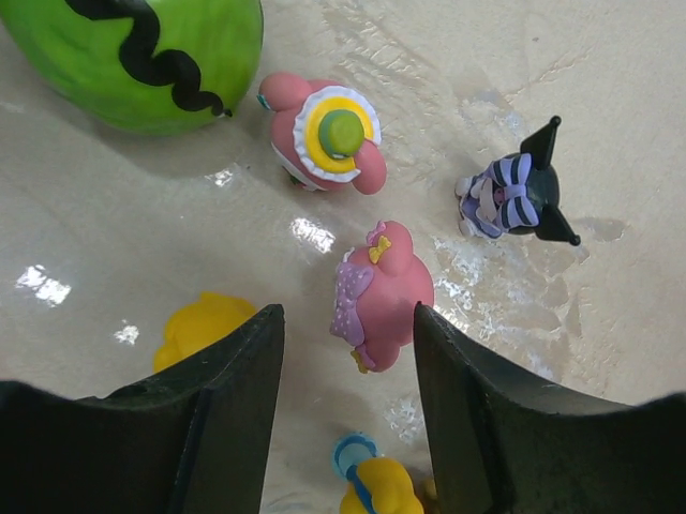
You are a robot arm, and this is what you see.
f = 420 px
Q1. Under 0.05 metres from my fingertips to the black zigzag?
A1. no

Q2. Find the depth of the yellow toy at (208, 320).
A2. 0.148 metres

Q3. Is the small pink plastic figurine at (325, 125) less than 0.14 metres from where the fingers end?
A3. yes

Q4. Figure out whether the yellow toy at (208, 320) lies left or right of the hand.
A4. left

